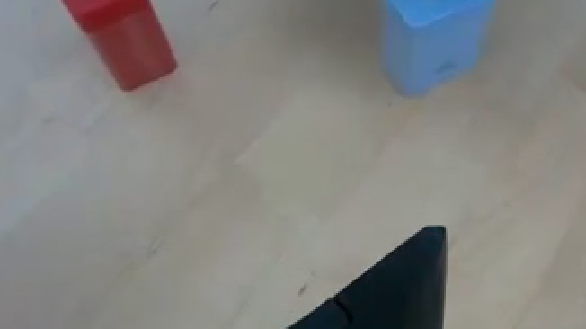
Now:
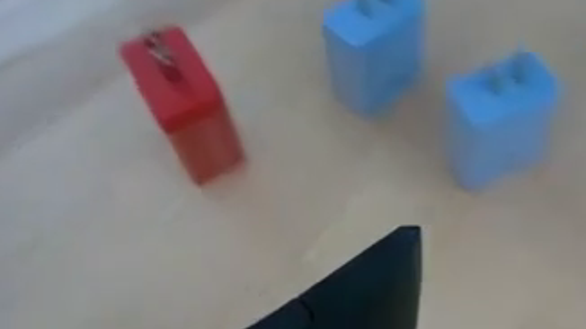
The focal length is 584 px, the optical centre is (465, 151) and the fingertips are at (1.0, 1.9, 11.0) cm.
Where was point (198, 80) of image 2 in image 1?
out of view
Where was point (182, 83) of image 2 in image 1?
out of view
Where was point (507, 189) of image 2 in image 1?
[446, 94]
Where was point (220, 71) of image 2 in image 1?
out of view
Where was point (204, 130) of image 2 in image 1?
[127, 29]
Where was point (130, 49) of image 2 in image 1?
out of view
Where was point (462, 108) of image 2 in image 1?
[400, 12]
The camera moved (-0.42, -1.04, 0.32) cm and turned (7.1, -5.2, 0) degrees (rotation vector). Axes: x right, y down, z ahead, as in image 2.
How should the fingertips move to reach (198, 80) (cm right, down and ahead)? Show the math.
Match in image 1: out of view, so can't triangulate
Depth ~ 23.8 cm
Right of the camera = (x - centre x) * depth / focal length = (198 - 465) * 23.8 / 584 = -10.9 cm
Down from the camera = (y - centre y) * depth / focal length = (80 - 151) * 23.8 / 584 = -2.9 cm
From the fingertips = (right, down, depth) - fingertips = (-10.9, -2.9, 23.8) - (1.0, 1.9, 11.0) = (-11.9, -4.8, 12.8) cm
Between the fingers? no
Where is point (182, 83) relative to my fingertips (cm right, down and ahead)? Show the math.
Match in image 1: out of view, so can't triangulate
Depth ~ 23.6 cm
Right of the camera = (x - centre x) * depth / focal length = (182 - 465) * 23.6 / 584 = -11.4 cm
Down from the camera = (y - centre y) * depth / focal length = (83 - 151) * 23.6 / 584 = -2.7 cm
From the fingertips = (right, down, depth) - fingertips = (-11.4, -2.7, 23.6) - (1.0, 1.9, 11.0) = (-12.4, -4.6, 12.6) cm
Between the fingers? no
